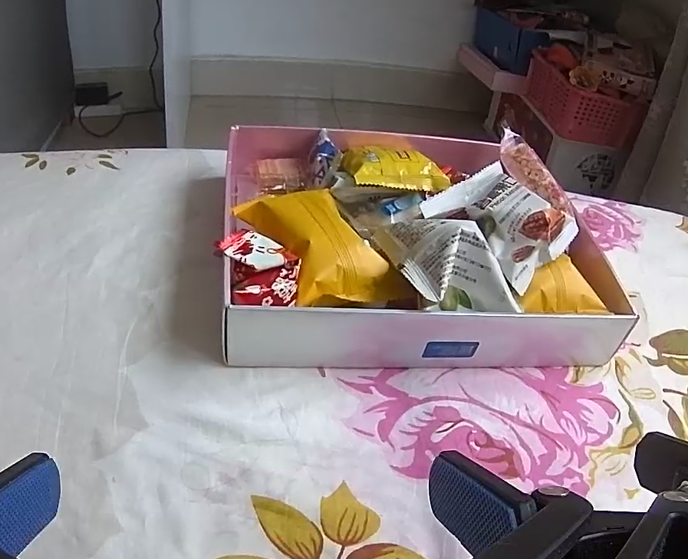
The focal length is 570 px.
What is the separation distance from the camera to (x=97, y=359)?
0.301 meters

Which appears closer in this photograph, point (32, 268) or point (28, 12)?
point (32, 268)

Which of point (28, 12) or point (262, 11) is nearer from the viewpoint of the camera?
point (28, 12)

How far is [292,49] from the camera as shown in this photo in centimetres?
122.4

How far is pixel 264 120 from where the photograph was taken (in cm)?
119.8

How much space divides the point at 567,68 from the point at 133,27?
2.862ft

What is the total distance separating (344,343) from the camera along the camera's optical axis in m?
0.306

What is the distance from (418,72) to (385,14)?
166mm

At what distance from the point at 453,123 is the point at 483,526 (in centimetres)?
132.2

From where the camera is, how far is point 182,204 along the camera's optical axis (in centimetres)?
41.3

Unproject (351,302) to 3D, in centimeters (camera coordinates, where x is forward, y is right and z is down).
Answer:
(32.3, 0.4, 1.3)

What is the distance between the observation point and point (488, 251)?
323 millimetres

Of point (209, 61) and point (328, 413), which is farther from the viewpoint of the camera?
point (209, 61)

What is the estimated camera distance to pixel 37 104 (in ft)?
2.852

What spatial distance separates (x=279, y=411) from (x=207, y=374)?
4.6 cm

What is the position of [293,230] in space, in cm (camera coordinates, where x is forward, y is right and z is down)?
(34.1, -3.0, -2.9)

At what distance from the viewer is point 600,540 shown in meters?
0.086

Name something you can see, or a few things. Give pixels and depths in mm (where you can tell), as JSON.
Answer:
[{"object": "pink puffed-rice bag", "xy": [534, 176]}, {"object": "cloth-covered table", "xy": [63, 326], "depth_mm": 312}, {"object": "red candy packet", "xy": [264, 280], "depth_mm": 308}, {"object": "pink-and-white shallow box", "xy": [431, 341], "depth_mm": 313}]
